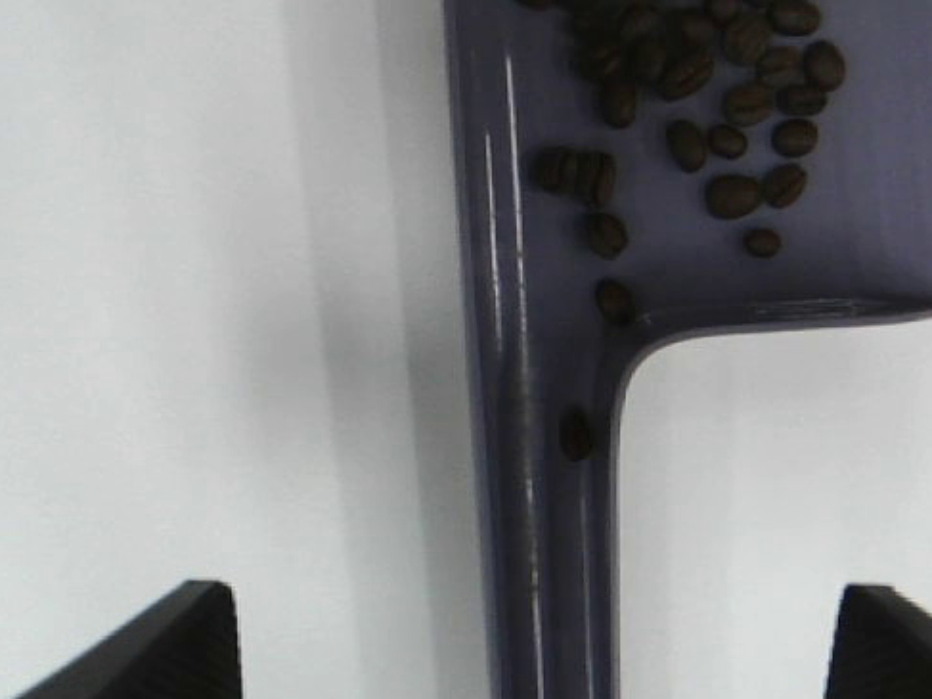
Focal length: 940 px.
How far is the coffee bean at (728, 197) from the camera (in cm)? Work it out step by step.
Physical size ≈ 1.3 cm
Endpoints: (707, 197), (760, 197)
Size in the image = 760 − 707 = 53 px
Distance = focal length × physical size / size in the image = 940 × 1.3 / 53 = 23.1 cm
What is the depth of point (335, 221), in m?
0.21
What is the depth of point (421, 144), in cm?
21.2
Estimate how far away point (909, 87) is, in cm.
22.1
